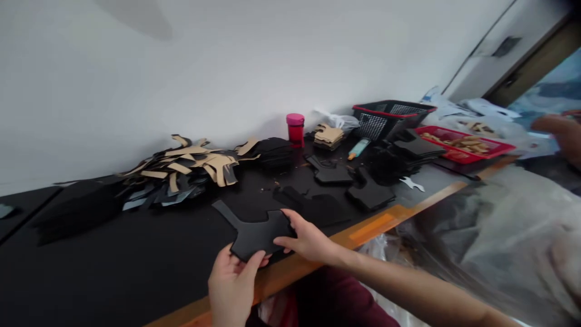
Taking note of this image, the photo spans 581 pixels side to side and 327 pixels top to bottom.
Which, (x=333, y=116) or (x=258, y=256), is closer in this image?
(x=258, y=256)

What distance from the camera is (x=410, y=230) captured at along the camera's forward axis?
84.7cm

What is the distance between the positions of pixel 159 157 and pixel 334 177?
542 millimetres

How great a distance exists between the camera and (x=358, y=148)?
24.16 inches

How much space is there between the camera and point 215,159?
0.461 meters

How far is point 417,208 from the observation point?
1.269ft

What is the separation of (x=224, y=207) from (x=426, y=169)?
0.693m

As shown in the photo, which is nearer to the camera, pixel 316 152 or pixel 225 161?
pixel 225 161

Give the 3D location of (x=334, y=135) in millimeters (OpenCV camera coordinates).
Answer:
(184, -160, 621)

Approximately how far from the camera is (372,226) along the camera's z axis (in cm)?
33.7

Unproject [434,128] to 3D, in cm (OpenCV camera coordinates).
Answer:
(73.0, -22.9, 72.5)

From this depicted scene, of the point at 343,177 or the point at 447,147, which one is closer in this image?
the point at 343,177

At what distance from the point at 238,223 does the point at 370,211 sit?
0.323 m

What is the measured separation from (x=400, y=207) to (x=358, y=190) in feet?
0.394

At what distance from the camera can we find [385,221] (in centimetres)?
35.0

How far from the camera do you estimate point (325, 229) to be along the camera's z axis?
317mm

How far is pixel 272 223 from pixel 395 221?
1.007ft

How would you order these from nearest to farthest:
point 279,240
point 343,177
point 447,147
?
point 279,240
point 343,177
point 447,147

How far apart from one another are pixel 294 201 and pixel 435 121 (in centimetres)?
101.3

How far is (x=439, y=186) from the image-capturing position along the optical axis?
0.464 metres

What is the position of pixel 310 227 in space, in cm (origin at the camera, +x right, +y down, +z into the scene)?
(3.3, 15.4, 25.1)

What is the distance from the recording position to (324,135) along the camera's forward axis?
0.627 metres

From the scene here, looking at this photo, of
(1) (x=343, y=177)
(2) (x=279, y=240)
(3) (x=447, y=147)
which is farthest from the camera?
(3) (x=447, y=147)
